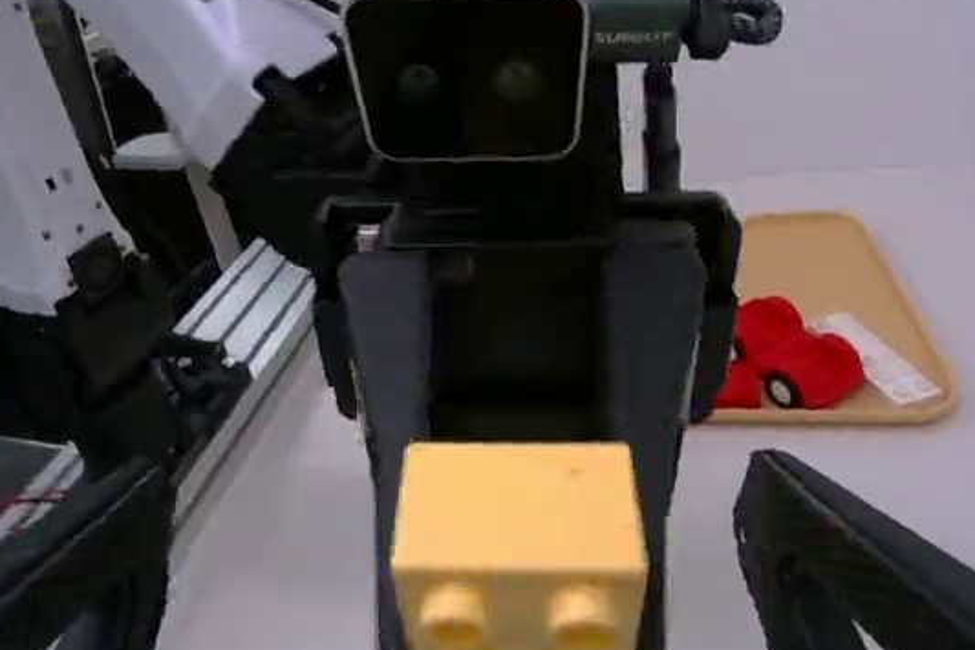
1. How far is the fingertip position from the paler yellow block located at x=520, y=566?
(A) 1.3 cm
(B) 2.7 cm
A
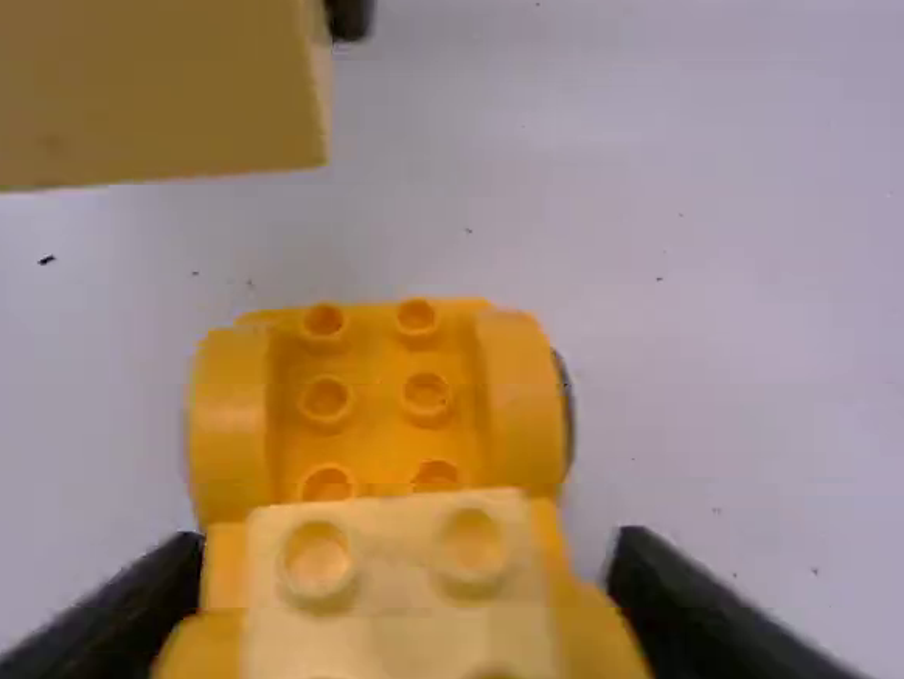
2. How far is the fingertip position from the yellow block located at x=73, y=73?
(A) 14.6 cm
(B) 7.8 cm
B
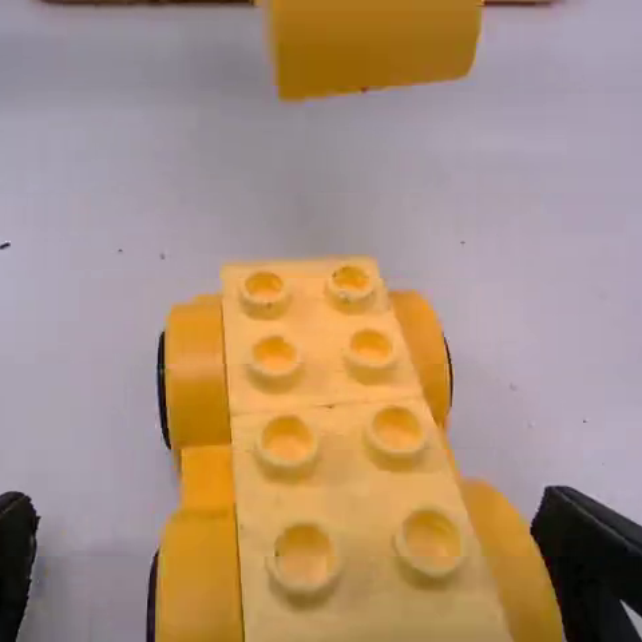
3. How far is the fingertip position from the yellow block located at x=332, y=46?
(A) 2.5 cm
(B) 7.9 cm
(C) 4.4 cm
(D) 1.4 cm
B
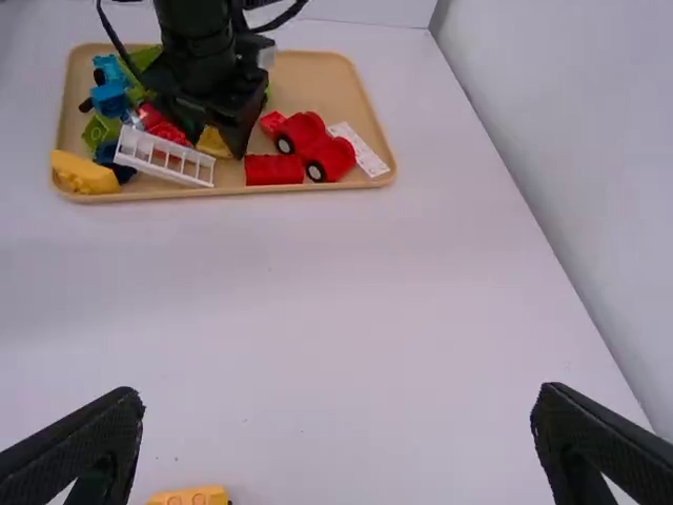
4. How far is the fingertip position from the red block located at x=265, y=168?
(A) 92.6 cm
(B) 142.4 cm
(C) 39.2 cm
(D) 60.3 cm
C
